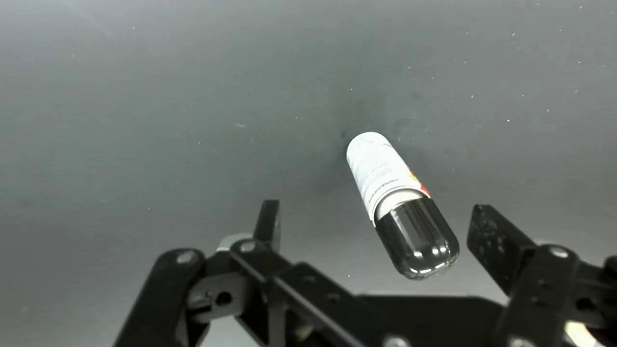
* **est. distance the spot at (311, 144) to the spot at (221, 112) (m):** 0.107
* **the spot at (598, 216) depth from viewpoint (m):** 0.483
* **closer to camera (the spot at (311, 144) vs the spot at (424, 220)):** spot at (424, 220)
* **camera depth of the spot at (383, 258) (m):** 0.493
